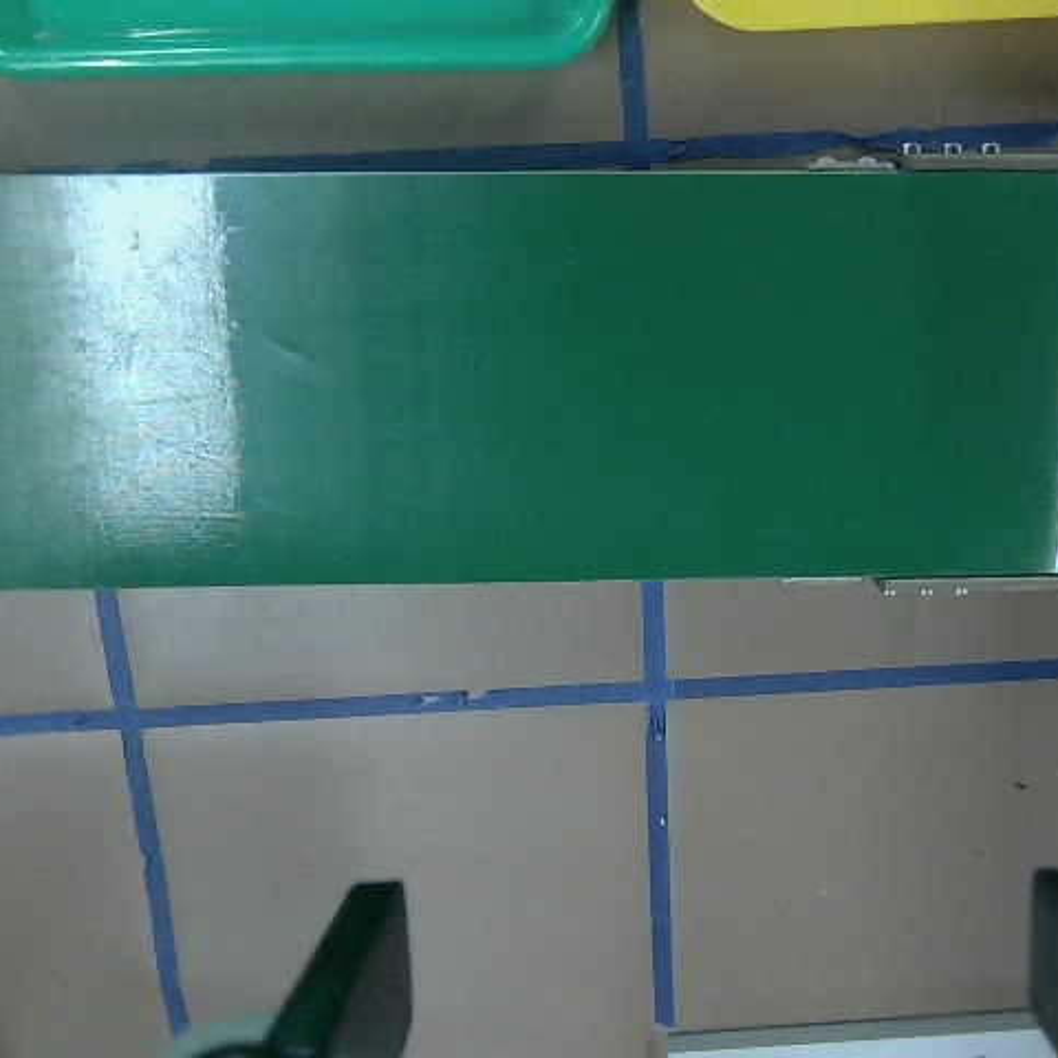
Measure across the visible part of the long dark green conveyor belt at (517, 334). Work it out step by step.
Actual span ≈ 14.6 cm
Edge pixels: (516, 176), (519, 579)
Apparent span = √((519 − 516)² + (579 − 176)²) = 403 px
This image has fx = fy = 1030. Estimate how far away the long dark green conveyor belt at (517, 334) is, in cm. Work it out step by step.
Distance = focal length × actual span ÷ apparent span = 1030 × 14.6 ÷ 403 = 37.3 cm
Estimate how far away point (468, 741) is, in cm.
48.5
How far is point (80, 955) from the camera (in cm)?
50.8
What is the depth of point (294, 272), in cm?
36.4
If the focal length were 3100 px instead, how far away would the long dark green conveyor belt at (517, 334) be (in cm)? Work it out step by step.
Distance = focal length × actual span ÷ apparent span = 3100 × 14.6 ÷ 403 = 112.3 cm
